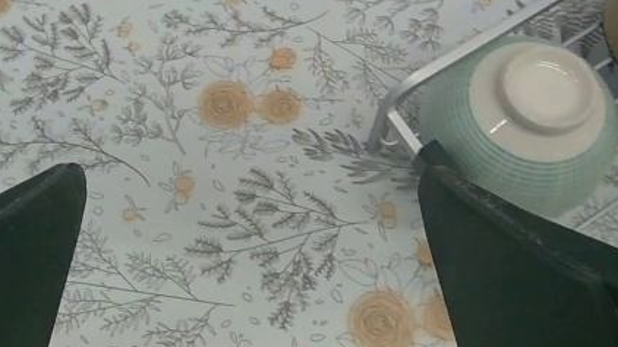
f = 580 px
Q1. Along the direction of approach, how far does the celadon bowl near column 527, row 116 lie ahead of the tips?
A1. It's 10 centimeters.

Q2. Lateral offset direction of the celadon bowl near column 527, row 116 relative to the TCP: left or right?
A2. Right, I think.

